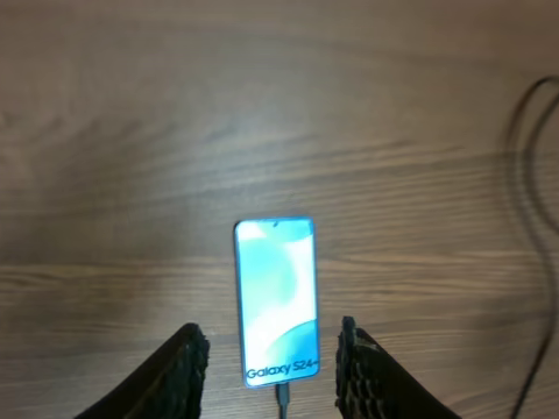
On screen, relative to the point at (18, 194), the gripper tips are lower.
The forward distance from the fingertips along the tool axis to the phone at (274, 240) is 9 inches.
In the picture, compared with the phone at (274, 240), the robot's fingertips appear lower.
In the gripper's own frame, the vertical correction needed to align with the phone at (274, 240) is 4 inches down.
